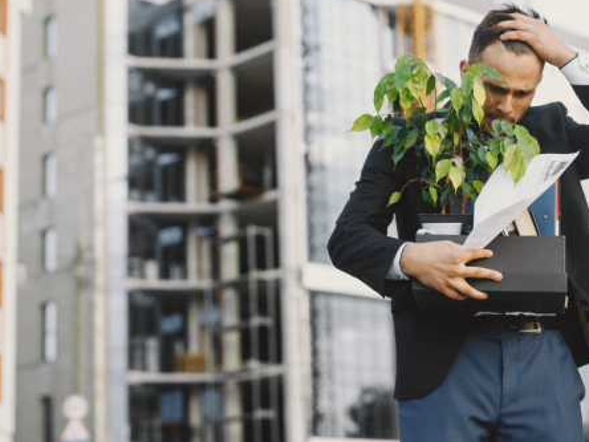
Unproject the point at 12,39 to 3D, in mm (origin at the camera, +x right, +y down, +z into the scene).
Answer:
(-8734, -5634, 39347)

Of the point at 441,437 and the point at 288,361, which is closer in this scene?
the point at 441,437

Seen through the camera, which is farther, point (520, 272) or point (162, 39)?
point (162, 39)

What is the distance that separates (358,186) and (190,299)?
55145 millimetres

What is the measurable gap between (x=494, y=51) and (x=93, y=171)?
177ft

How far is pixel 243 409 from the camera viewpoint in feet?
181

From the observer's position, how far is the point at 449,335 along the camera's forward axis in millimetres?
2999

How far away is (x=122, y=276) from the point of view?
55718 mm

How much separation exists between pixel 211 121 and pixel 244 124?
415 cm

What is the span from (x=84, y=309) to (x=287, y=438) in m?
10.6

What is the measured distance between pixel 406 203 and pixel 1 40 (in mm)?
36827

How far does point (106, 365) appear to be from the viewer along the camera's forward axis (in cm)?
5422

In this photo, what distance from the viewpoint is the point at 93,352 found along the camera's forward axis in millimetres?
54167

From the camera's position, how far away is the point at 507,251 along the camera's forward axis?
283 centimetres

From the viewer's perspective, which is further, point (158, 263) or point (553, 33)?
point (158, 263)

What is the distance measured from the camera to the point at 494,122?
118 inches

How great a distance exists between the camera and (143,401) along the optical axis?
55391mm

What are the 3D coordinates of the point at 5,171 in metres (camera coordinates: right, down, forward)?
(-8.64, -1.47, 37.99)

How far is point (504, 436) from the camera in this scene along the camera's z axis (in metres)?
2.99

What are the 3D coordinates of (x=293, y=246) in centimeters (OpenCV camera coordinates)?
(-3, 106, 5372)

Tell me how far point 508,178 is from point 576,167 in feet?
1.55
